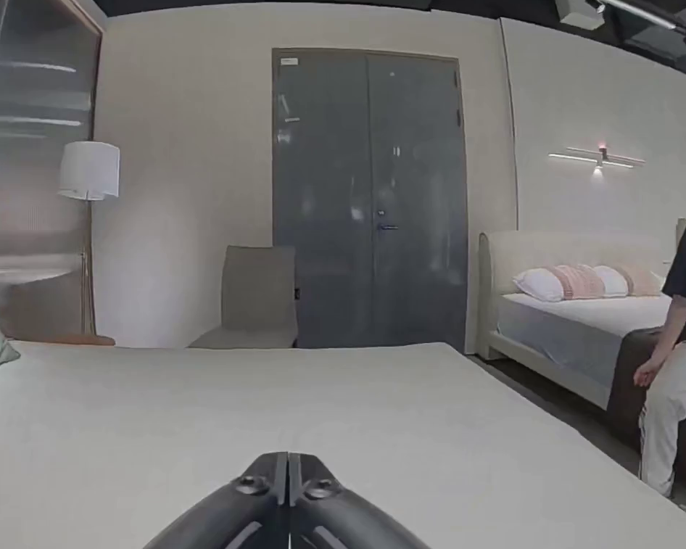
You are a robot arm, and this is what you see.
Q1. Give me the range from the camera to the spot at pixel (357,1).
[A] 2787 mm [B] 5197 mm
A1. [A]

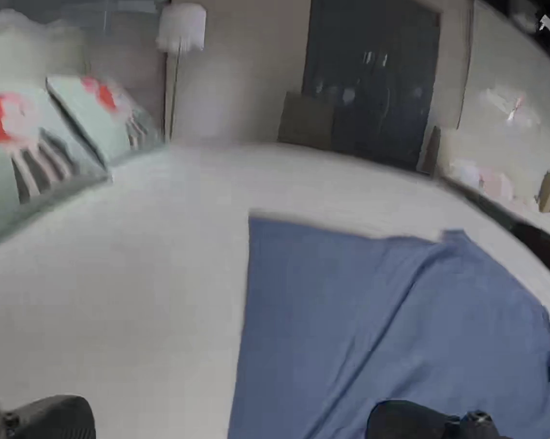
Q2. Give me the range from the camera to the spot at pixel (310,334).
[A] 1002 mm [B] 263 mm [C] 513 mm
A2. [B]

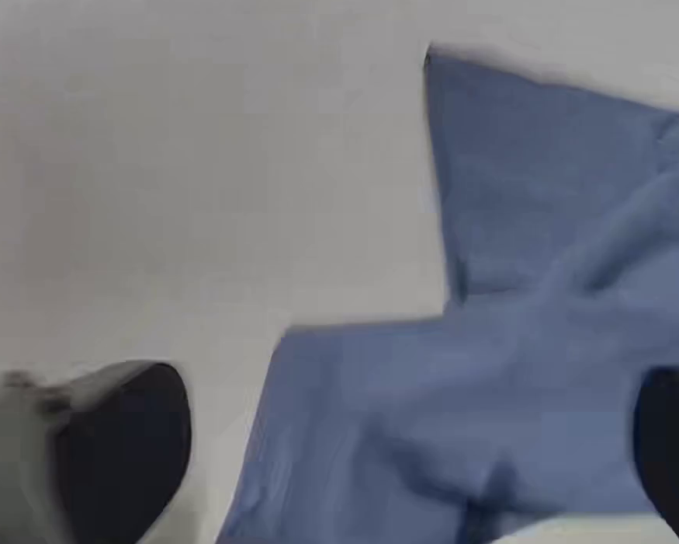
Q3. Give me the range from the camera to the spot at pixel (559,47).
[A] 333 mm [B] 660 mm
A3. [A]

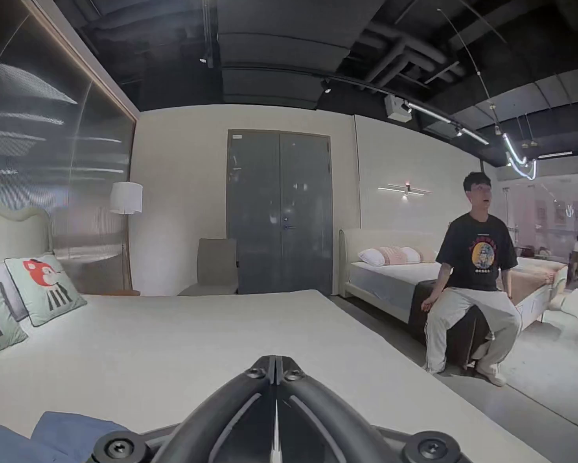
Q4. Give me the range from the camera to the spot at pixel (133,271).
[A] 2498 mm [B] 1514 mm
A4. [A]

